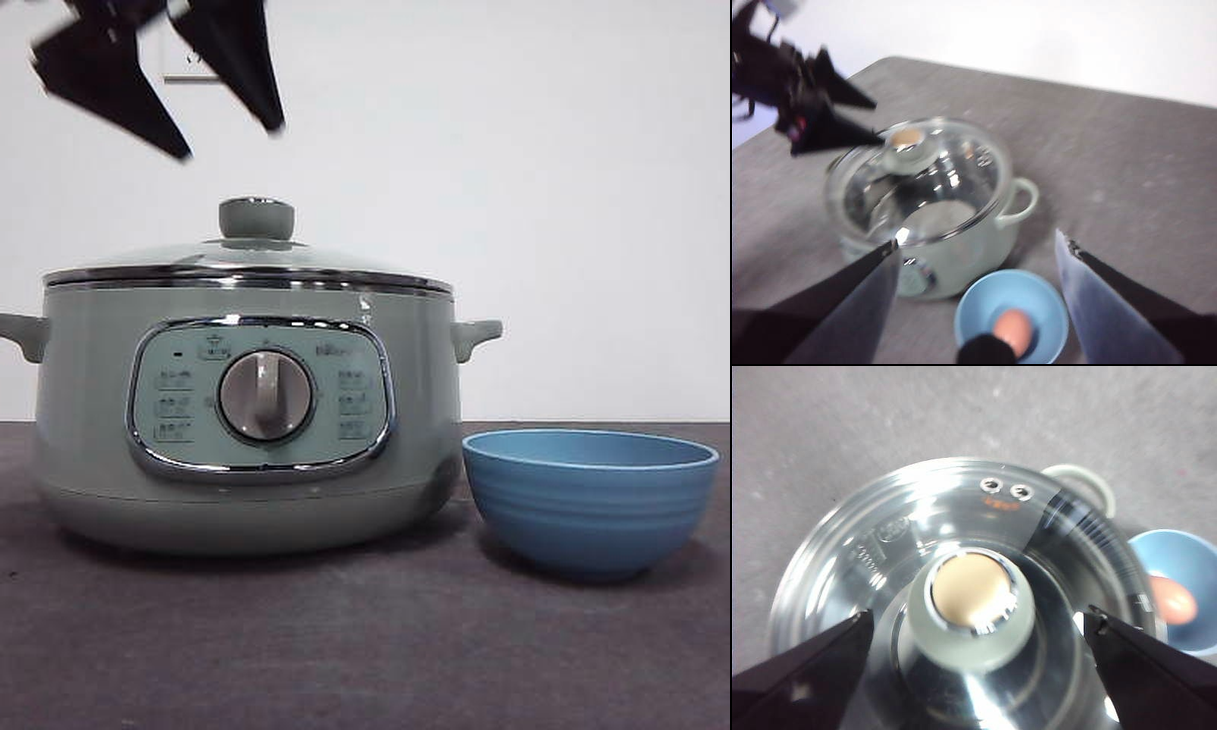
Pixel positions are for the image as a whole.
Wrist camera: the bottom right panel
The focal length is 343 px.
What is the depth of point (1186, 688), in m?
0.08
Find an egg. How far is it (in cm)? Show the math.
Position in the image: (1174, 600)
Edge pixels: (1169, 579), (1181, 624)
Size in pixels = sqrt((1181 - 1169)^2 + (624 - 579)^2) = 47 px
Actual size: about 4.3 cm
Distance from the camera = focal length * actual size / size in pixels = 343 * 4.3 / 47 = 31.4 cm
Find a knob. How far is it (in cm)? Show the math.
Position in the image: (971, 605)
Edge pixels: (942, 616), (1003, 568)
Size in pixels = sqrt((1003 - 942)^2 + (616 - 568)^2) = 78 px
Actual size: about 3.8 cm
Distance from the camera = focal length * actual size / size in pixels = 343 * 3.8 / 78 = 16.7 cm
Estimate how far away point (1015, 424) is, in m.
0.46
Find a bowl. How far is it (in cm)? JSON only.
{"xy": [1194, 555], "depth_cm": 34.0}
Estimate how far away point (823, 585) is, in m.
0.23
